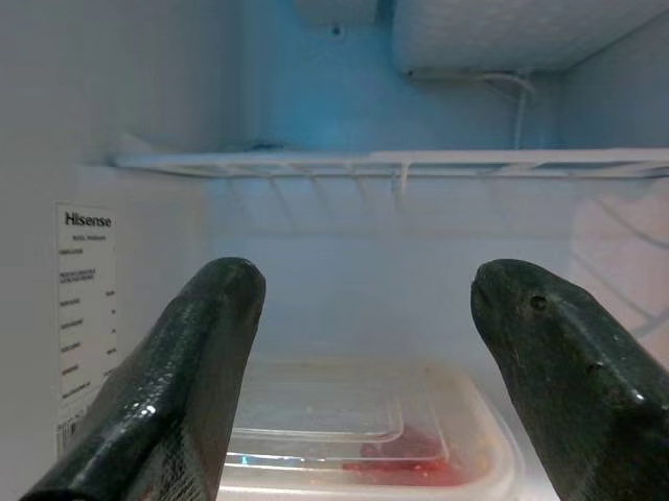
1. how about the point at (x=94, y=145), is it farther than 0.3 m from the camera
No.
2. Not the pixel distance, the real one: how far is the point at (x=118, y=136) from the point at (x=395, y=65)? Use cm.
Just about 29.6 cm.
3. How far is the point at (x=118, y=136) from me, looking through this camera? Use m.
It's about 0.231 m away.
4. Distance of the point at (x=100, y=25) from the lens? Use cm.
I'd say 21.2 cm.
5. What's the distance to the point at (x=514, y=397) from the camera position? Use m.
Depth: 0.083 m.
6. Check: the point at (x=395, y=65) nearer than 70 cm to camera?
Yes.
